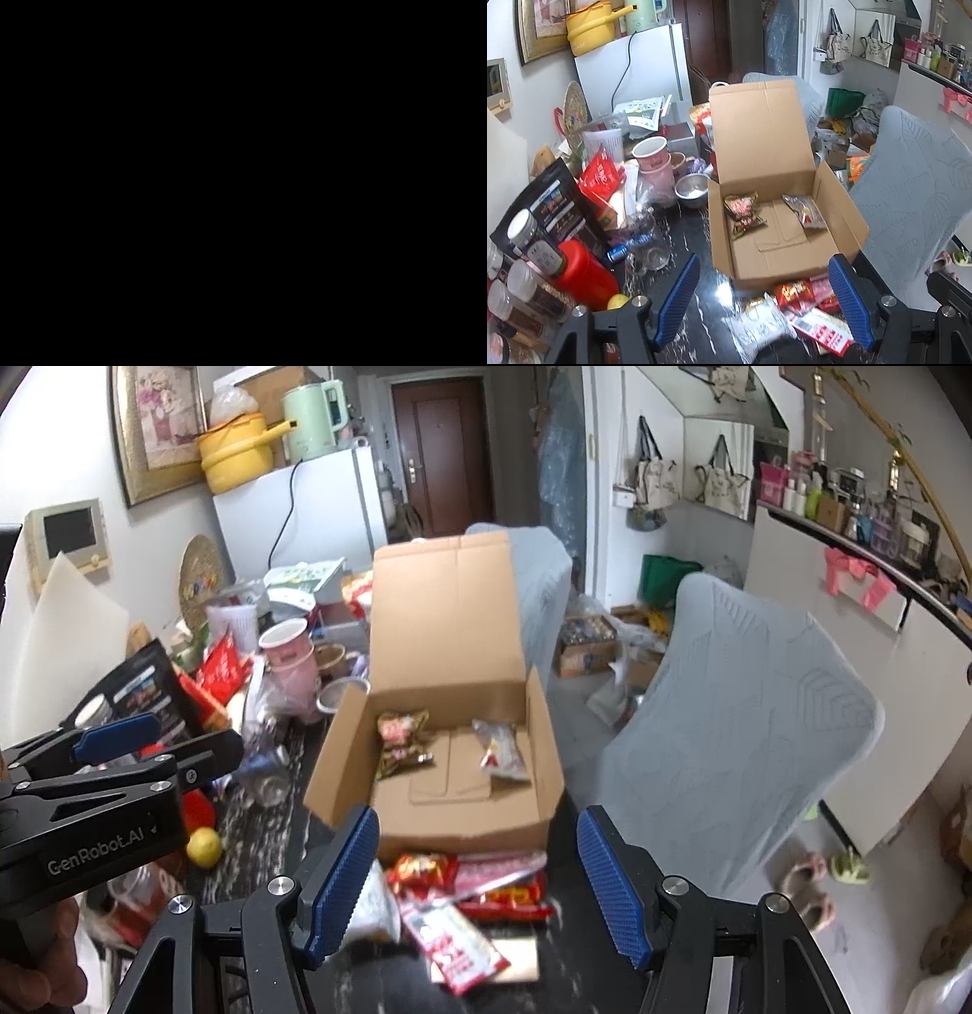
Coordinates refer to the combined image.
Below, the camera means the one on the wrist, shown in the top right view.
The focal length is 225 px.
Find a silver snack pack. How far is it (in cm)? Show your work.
Pixel: (805, 211)
Edges: (794, 196), (820, 229)
Size in pixels = sqrt((820 - 794)**2 + (229 - 196)**2) = 42 px
Real size ~ 9.8 cm
Depth = focal length * real size / size in pixels = 225 * 9.8 / 42 = 52.5 cm
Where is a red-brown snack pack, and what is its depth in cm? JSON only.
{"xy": [743, 214], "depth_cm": 48.3}
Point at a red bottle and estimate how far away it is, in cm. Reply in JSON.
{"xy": [588, 278], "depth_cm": 29.2}
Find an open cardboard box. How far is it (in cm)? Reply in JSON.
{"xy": [839, 215], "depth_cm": 43.6}
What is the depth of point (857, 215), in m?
0.380
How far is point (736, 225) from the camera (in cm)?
48.0
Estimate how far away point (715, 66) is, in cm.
332.5
